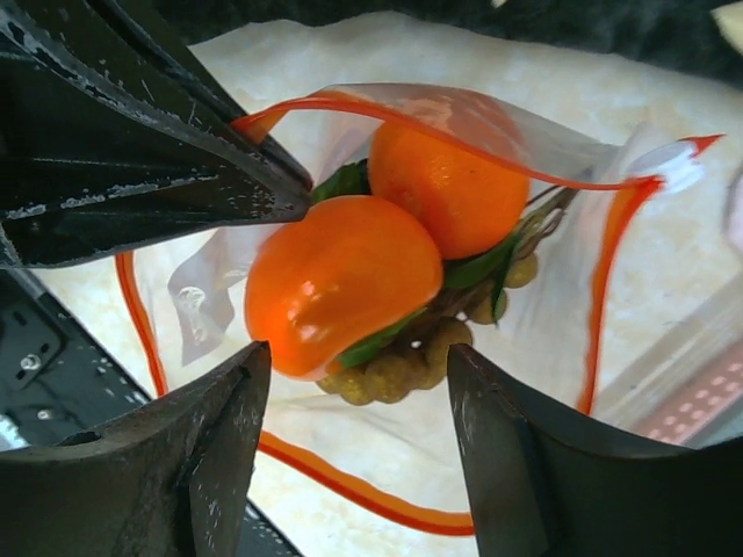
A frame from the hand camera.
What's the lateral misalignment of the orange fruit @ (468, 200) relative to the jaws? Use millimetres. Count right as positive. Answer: 43
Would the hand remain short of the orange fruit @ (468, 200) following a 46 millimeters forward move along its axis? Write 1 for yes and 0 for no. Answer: 1
